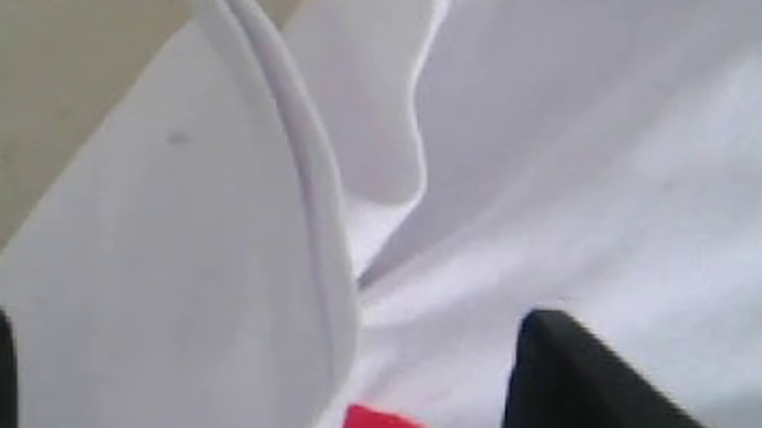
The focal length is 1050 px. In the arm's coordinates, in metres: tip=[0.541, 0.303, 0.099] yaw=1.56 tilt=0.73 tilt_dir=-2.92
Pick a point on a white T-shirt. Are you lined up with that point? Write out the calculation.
White T-shirt: pixel (613, 90)
Spot straight below the gripper: (343, 423)
Gap right in the picture ≈ 0.053 m
Gap up in the picture ≈ 0.062 m
Picture right, in the arm's axes = (cos(yaw), sin(yaw)) = (cos(1.56), sin(1.56)) = (0.011, 1.000)
Picture up, in the arm's axes = (-sin(yaw), cos(yaw)) = (-1.000, 0.011)
Move = gap right × picture right + gap up × picture up = 0.053 × (0.011, 1.000) + 0.062 × (-1.000, 0.011) = (-0.061, 0.054) m
Goal = tip + move = (0.541, 0.303) + (-0.061, 0.054) = (0.480, 0.357) m
Distance to move = √((-0.061)² + 0.054²) = 0.081 m
Lined up (within 0.02 m)? 0.081 ≥ 0.02, so no
